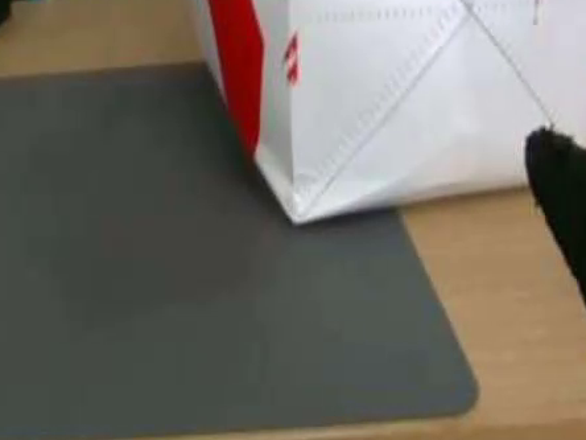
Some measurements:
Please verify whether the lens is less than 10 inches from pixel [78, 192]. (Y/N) N
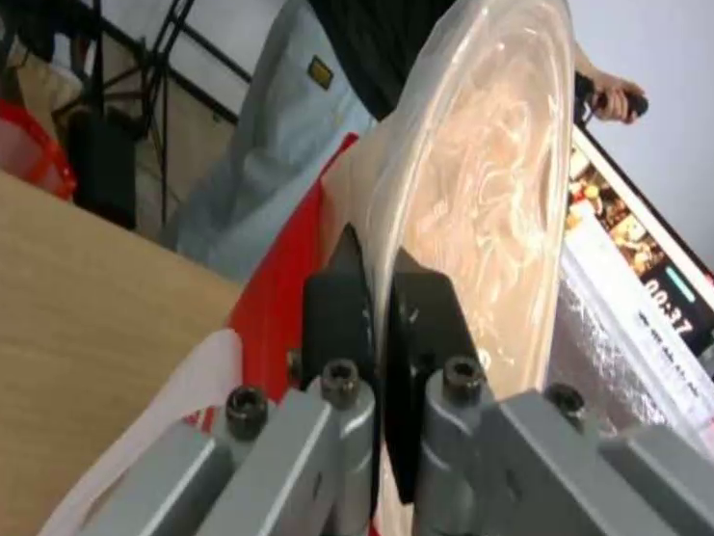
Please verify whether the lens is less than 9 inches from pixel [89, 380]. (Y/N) N
